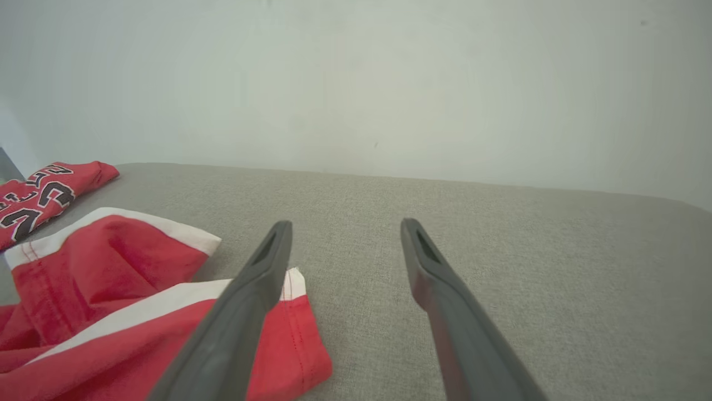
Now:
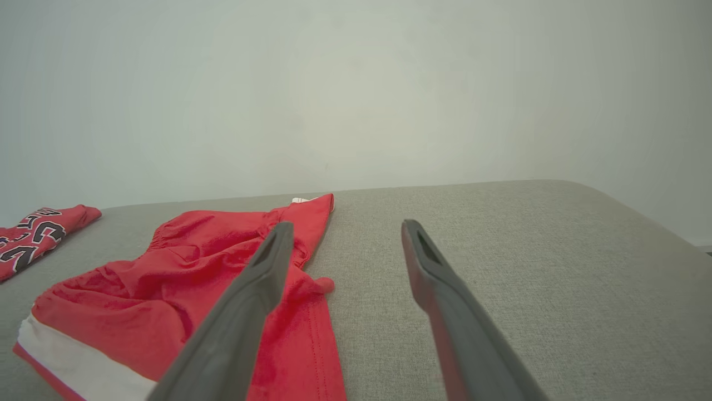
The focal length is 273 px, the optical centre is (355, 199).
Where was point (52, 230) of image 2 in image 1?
[59, 193]
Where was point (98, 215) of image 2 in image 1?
[115, 174]
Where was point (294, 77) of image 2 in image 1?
[350, 23]
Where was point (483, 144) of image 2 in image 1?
[584, 138]
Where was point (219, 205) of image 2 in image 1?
[247, 180]
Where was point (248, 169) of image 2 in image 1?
[284, 133]
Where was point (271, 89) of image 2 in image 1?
[320, 37]
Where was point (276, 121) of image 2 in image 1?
[322, 80]
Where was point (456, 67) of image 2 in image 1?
[574, 28]
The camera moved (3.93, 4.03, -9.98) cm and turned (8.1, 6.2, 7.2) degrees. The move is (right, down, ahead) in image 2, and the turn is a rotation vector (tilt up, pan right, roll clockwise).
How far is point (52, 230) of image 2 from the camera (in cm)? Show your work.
In image 1: (59, 193)
Lens distortion: too large to triangulate
Depth by eye ≈ 40.2 cm
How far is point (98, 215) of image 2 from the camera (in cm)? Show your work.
In image 1: (115, 174)
Lens distortion: too large to triangulate
Depth by eye ≈ 49.5 cm
